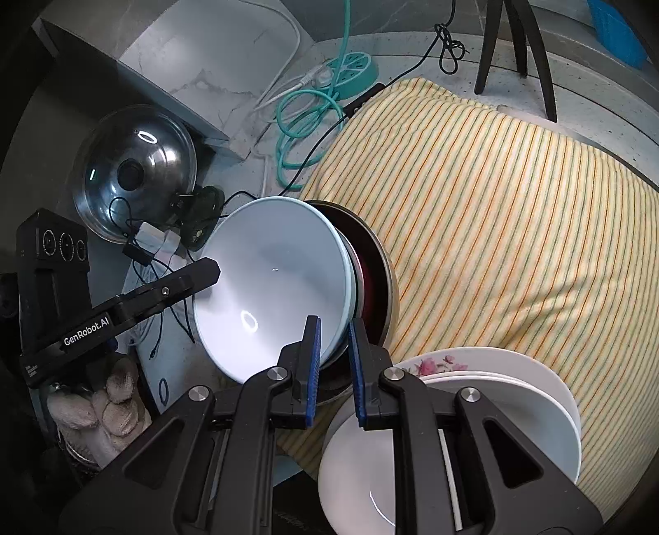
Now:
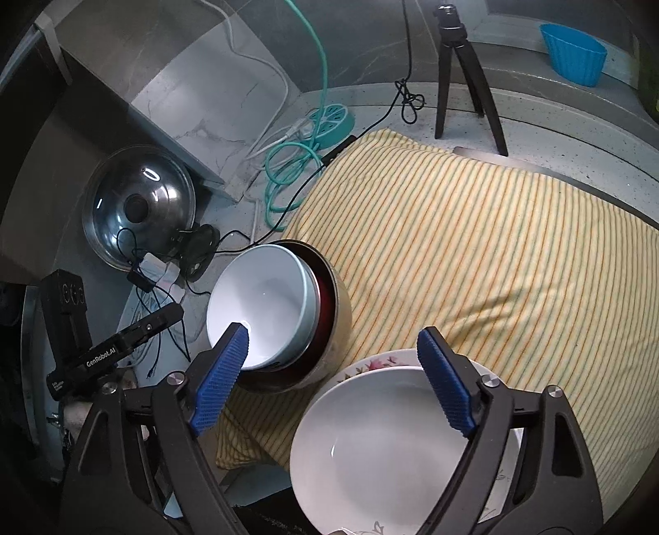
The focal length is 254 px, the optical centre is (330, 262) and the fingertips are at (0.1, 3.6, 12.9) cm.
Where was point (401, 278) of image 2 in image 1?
[455, 252]
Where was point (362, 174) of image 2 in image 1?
[396, 125]
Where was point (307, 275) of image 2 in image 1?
[341, 241]
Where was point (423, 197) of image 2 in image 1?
[474, 156]
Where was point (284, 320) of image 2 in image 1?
[309, 300]
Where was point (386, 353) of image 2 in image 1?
[441, 351]
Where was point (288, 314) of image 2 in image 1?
[315, 293]
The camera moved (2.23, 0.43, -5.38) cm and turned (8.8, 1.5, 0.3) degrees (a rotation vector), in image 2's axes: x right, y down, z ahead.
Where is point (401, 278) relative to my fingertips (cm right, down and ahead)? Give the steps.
Same point in image 1: (455, 252)
Lens distortion: too large to triangulate
Estimated depth: about 22.9 cm
Right of the camera: about 6.6 cm
Down from the camera: about 1.6 cm
Offset = (right, down, depth) - fingertips = (6.6, 1.6, 22.9) - (0.1, 3.6, 12.9) = (6.5, -2.0, 10.0) cm
Is that point where the fingertips would close? no
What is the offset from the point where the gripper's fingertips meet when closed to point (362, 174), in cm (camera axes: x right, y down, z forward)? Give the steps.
Same point in image 1: (396, 125)
Lens distortion: too large to triangulate
Estimated depth: about 30.3 cm
Right of the camera: about 4.0 cm
Down from the camera: about -11.0 cm
Offset = (right, down, depth) - fingertips = (4.0, -11.0, 30.3) - (0.1, 3.6, 12.9) = (3.9, -14.6, 17.4) cm
Is that point where the fingertips would close? no
